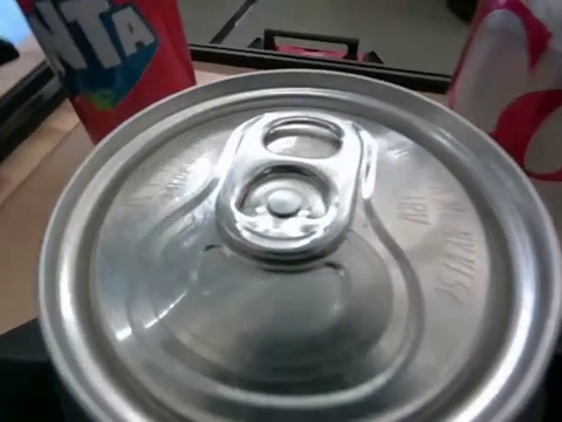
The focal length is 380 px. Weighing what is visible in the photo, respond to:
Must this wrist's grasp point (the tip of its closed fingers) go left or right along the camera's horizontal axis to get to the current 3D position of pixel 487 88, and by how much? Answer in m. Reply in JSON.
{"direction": "right", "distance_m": 0.057}

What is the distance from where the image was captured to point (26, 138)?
0.483 metres

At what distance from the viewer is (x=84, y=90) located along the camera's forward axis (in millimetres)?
166

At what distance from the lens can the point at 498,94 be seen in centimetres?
11.2

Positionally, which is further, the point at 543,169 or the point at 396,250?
the point at 543,169

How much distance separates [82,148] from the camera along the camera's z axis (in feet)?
0.800

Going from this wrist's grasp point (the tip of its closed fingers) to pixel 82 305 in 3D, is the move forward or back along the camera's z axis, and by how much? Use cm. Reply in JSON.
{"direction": "back", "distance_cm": 5.3}

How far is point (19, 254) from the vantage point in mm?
192

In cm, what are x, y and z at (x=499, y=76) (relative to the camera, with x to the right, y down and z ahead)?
(6.0, -3.7, 11.0)

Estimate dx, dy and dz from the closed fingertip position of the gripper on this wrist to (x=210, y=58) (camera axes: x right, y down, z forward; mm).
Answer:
(-108, -245, 448)

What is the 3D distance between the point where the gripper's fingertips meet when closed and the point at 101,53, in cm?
12.0

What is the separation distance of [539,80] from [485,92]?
0.016 m

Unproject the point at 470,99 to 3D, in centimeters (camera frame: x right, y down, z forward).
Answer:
(5.9, -3.5, 12.3)

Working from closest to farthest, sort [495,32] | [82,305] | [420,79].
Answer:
[82,305] < [495,32] < [420,79]

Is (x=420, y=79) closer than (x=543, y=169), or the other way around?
(x=543, y=169)

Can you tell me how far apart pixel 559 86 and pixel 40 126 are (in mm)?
572

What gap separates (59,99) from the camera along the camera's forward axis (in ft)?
1.733

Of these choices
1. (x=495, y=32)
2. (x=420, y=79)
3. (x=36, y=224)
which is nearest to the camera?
(x=495, y=32)

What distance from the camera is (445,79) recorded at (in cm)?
48.4

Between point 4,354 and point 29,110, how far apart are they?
567mm

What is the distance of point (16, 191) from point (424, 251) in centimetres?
24.4

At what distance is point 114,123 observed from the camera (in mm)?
179

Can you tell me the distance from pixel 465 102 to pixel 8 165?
519mm

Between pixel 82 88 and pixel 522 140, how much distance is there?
170 mm

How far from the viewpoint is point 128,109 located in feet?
0.569

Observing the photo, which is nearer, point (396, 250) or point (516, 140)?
point (396, 250)

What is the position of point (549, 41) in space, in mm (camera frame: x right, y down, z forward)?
(65, -41, 97)
